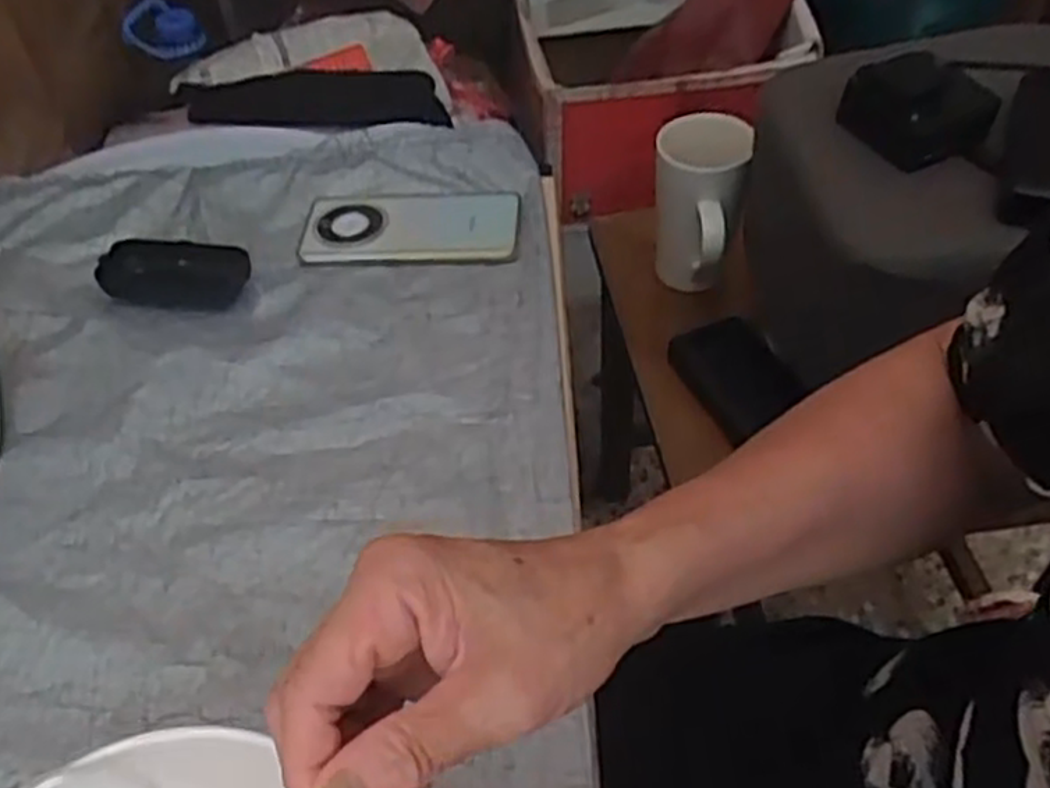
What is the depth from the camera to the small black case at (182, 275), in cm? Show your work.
Opposite edges: (94, 270), (250, 278)
True span across the line of sight ~ 11.4 cm
Apparent span = sqrt((250 - 94)**2 + (278 - 270)**2) = 156 px
Focal length ~ 940 px
Distance from the camera = focal length * true span / apparent span = 940 * 11.4 / 156 = 68.7 cm
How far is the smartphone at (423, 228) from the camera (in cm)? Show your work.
Opposite edges: (303, 231), (519, 227)
True span across the line of sight ~ 16.3 cm
Apparent span = sqrt((519 - 303)**2 + (231 - 227)**2) = 216 px
Distance from the camera = focal length * true span / apparent span = 940 * 16.3 / 216 = 70.9 cm
